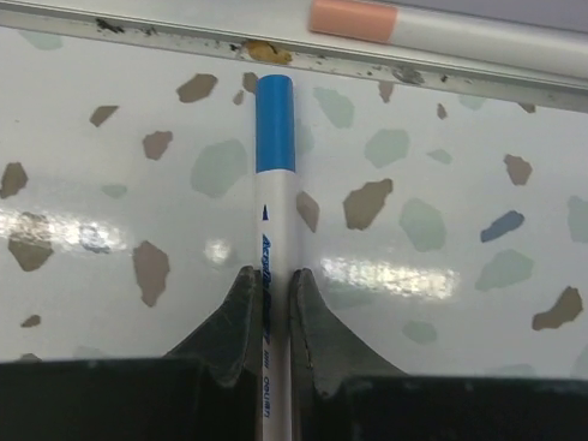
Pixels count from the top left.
Is the blue-tipped pen at 273,155 located more distant from the camera compared to the peach-capped marker at 465,40? Yes or no?
=> no
Tell me how far into the scene the desk at 46,166 sits, measured from the camera. Report lengths in m. Roughly is fine. Leave out the unit.
=> 0.15
between the spot at pixel 304,314 and the spot at pixel 249,82 which is further from camera
=> spot at pixel 249,82
how far away is the spot at pixel 342,162 from the camera in this shot
Report lengths in m. Roughly is fine. Leave out the unit.
=> 0.16
Of the spot at pixel 232,191 and the spot at pixel 303,343, which one is farther from the camera?
=> spot at pixel 232,191
What distance is there between the spot at pixel 135,117 and the blue-tipped pen at 273,155 in m? Roughly is fine. Leave out the unit.
=> 0.05
Depth reading at the spot at pixel 135,117 in m? Roughly is fine. Leave out the unit.
=> 0.16
